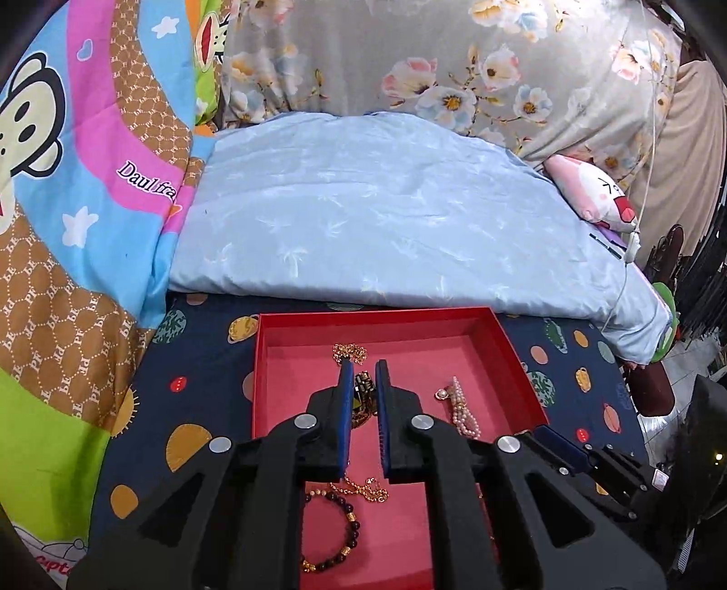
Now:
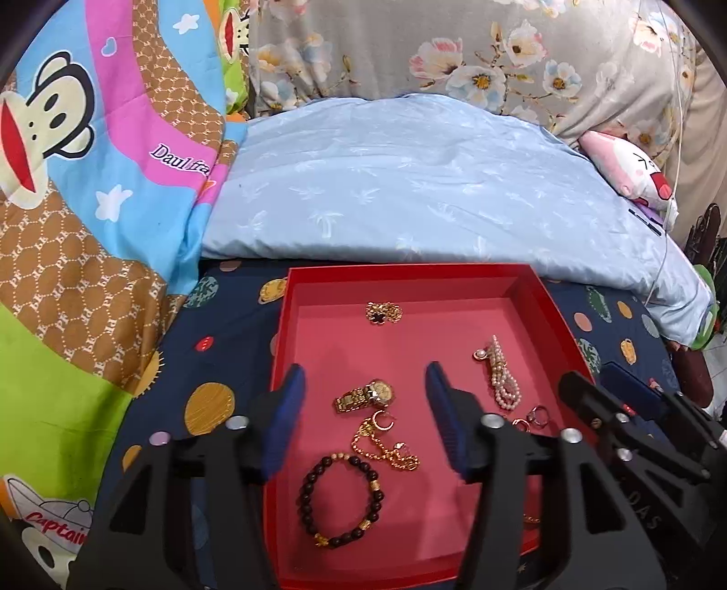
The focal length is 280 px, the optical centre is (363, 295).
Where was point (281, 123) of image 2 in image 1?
[249, 139]
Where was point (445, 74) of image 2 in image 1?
[416, 94]
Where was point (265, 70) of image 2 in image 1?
[237, 79]
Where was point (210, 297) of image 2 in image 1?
[179, 333]
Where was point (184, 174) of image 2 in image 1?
[150, 197]
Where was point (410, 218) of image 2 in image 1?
[376, 256]
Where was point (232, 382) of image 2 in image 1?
[209, 424]
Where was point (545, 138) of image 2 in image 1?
[510, 160]
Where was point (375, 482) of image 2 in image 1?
[351, 514]
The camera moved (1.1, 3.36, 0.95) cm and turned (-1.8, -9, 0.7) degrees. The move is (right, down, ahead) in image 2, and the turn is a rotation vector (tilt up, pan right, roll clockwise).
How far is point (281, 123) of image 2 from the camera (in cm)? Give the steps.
Match in image 1: (249, 139)
Lens distortion: too large to triangulate
Depth by eye ≈ 62.2 cm
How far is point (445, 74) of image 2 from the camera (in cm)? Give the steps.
Match in image 1: (416, 94)
Lens distortion: too large to triangulate
Depth by eye ≈ 70.7 cm
